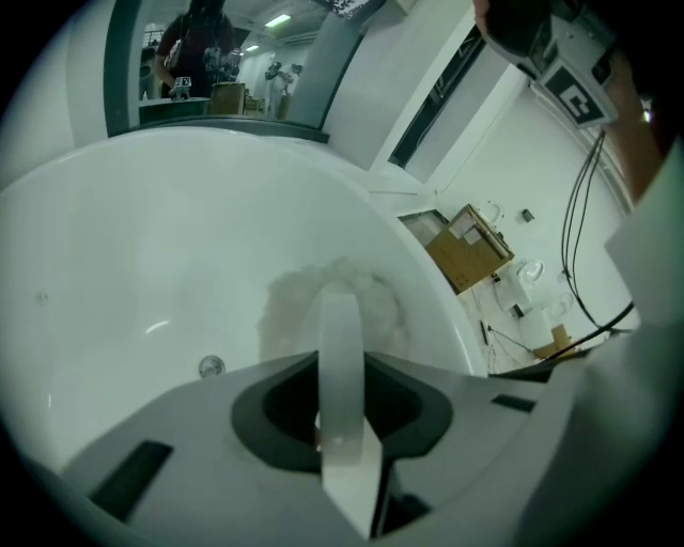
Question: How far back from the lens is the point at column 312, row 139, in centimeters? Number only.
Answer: 59.7

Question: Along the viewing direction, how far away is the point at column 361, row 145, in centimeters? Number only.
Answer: 56.2

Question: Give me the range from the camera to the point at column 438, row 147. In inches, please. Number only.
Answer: 36.5

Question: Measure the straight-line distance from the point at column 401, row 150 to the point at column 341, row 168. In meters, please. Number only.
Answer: 0.973

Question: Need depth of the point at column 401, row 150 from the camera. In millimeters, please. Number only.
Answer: 1080

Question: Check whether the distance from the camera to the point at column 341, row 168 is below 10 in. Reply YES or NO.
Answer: NO

